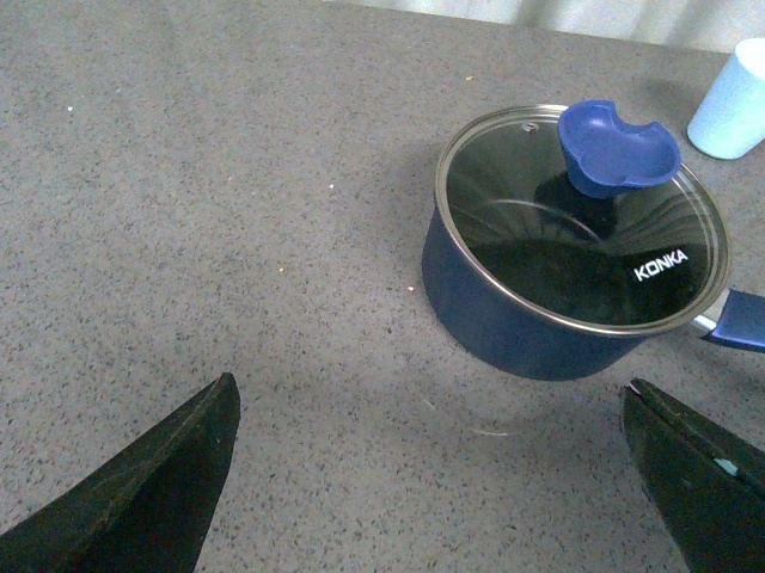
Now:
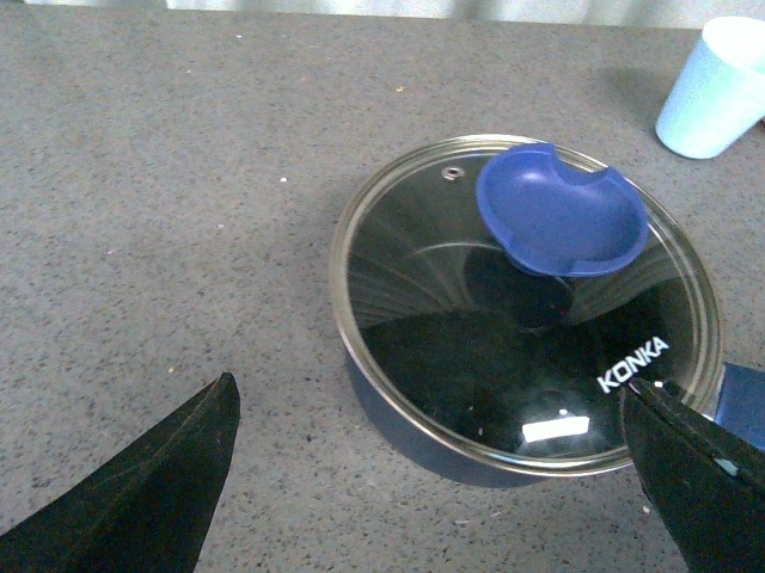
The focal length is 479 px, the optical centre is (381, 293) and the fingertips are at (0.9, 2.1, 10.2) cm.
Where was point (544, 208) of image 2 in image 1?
[605, 145]
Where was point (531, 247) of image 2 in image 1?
[595, 167]
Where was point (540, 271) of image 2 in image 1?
[601, 183]
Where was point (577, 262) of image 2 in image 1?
[628, 177]
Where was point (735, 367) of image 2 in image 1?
[738, 292]
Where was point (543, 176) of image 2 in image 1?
[605, 123]
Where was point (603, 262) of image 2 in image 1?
[646, 178]
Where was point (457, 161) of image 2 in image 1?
[530, 122]
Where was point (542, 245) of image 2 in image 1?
[602, 167]
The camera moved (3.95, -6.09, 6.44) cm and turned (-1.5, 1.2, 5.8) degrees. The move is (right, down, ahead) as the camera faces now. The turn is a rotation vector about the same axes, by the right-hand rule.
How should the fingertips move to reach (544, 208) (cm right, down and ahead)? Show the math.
Match in image 1: (605, 145)
Lens distortion: small
Without the rotation = (605, 145) rotated by (1.5, -1.2, -5.8) degrees = (578, 111)
Disparity in y = 111 − 208 = -97 px
Pixels from centre = 111 − 293 = -182 px
Depth = (focal length × move down − pixels from centre × move ahead) / disparity = (479 × (-6.09) − (-182) × 6.44) / (-97) = (-2917.11 − (-1172.08)) / (-97) = -1745.03 / (-97) = 18.0 cm
Right of the camera = (x − centre x) × depth / focal length = (544 − 381) × 18.0 / 479 = 6.1 cm
Down from the camera = (y − centre y) × depth / focal length = (208 − 293) × 18.0 / 479 = -3.2 cm
Offset = (right, down, depth) − fingertips = (6.1, -3.2, 18.0) − (0.9, 2.1, 10.2) = (5.2, -5.3, 7.8) cm
Is that point where the fingertips would close? no
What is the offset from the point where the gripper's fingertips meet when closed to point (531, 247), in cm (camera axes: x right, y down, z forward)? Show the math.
Match in image 1: (595, 167)
Lens distortion: small
Without the rotation = (595, 167) rotated by (1.5, -1.2, -5.8) degrees = (570, 134)
Disparity in y = 134 − 247 = -113 px
Pixels from centre = 134 − 293 = -159 px
Depth = (focal length × move down − pixels from centre × move ahead) / disparity = (479 × (-6.09) − (-159) × 6.44) / (-113) = (-2917.11 − (-1023.96)) / (-113) = -1893.15 / (-113) = 16.8 cm
Right of the camera = (x − centre x) × depth / focal length = (531 − 381) × 16.8 / 479 = 5.3 cm
Down from the camera = (y − centre y) × depth / focal length = (247 − 293) × 16.8 / 479 = -1.6 cm
Offset = (right, down, depth) − fingertips = (5.3, -1.6, 16.8) − (0.9, 2.1, 10.2) = (4.4, -3.7, 6.6) cm
Is that point where the fingertips would close? no
